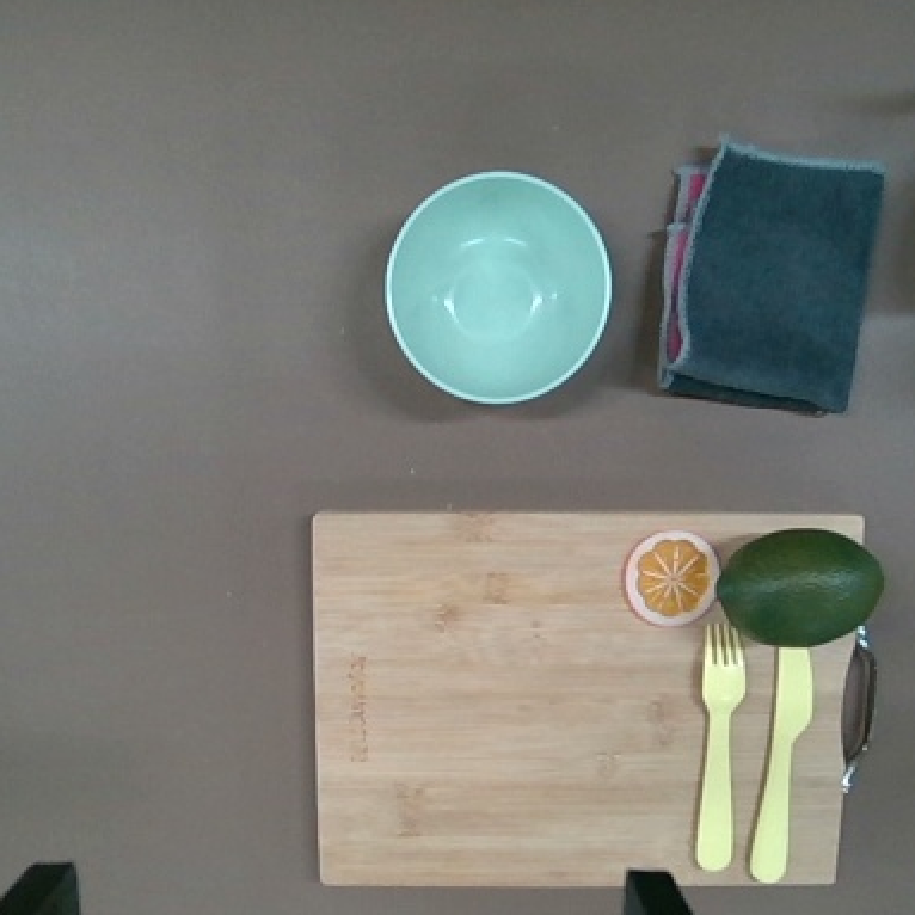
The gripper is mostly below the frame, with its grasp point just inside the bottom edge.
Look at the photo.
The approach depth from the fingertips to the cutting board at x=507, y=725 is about 40 cm.
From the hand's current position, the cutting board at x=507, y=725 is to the right.
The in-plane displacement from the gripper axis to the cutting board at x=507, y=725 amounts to 7 cm right and 9 cm down.
